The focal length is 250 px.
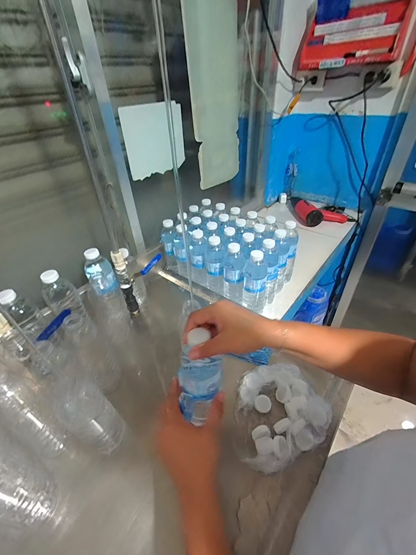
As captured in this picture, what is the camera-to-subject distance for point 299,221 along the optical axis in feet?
3.74

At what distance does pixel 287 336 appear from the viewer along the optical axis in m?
0.33

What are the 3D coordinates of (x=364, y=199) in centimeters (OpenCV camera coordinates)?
(69.3, -34.5, 110.3)

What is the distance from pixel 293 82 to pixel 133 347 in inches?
45.73

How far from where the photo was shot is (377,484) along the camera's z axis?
22.6cm

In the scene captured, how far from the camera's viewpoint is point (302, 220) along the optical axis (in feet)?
3.68

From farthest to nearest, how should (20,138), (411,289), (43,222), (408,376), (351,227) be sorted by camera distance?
(411,289) → (351,227) → (43,222) → (20,138) → (408,376)

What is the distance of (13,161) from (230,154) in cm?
67.8

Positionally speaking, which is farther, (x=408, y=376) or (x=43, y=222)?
(x=43, y=222)

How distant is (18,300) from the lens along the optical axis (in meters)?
0.48

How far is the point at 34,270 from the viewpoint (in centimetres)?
79.6

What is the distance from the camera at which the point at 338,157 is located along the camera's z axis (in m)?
1.15

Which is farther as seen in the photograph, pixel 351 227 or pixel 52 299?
pixel 351 227

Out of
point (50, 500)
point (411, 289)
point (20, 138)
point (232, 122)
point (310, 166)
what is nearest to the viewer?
point (50, 500)

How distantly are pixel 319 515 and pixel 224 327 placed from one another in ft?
0.76

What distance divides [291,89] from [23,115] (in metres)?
0.99

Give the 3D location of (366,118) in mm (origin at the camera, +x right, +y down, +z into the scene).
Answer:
(630, -634, 995)

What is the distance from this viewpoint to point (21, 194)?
2.354ft

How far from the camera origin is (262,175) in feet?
4.16

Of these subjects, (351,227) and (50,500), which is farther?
(351,227)

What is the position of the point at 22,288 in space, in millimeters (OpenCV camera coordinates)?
(-571, 33, 767)

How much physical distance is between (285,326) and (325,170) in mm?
1128

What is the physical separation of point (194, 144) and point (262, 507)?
0.88 m
